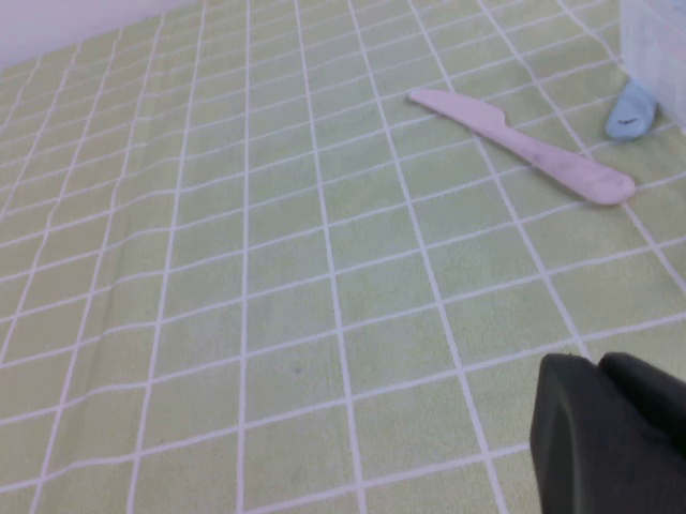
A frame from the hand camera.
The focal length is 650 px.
Operator: What is the distance between the spot at pixel x=635, y=189 and the spot at pixel x=206, y=401, measured point to point in mm?
Robot: 228mm
Operator: Where along the depth axis is the spot at pixel x=206, y=401, counting from the camera in mm?
Robot: 302mm
Operator: the camera and the spot at pixel x=314, y=434 less than 500mm apart?
Robot: Yes
